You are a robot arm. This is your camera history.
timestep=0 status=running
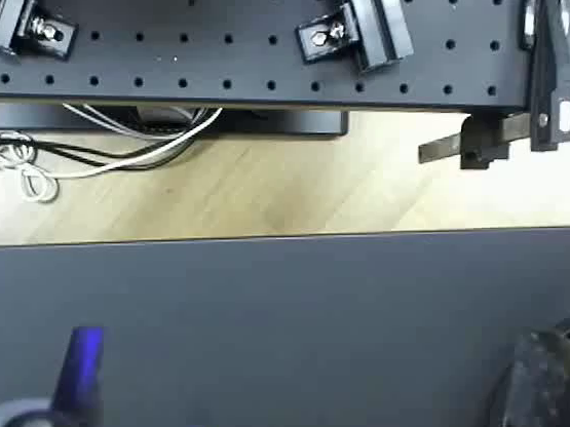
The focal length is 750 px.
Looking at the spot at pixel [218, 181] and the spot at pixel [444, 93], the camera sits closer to the spot at pixel [444, 93].
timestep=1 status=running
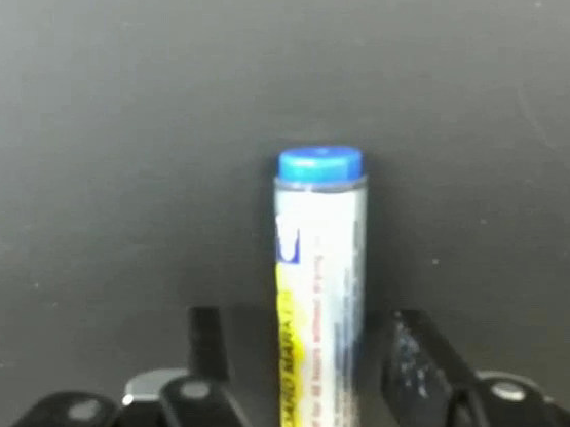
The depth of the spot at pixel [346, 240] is 6.5 inches.
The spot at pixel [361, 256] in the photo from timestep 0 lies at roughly 21.5 inches from the camera.
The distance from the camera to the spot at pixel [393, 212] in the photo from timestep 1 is 6.9 inches.
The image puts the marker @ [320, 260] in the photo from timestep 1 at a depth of 6.4 inches.
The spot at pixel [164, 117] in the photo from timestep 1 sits 6.5 inches from the camera.
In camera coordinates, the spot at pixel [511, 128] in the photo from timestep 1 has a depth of 6.8 inches.
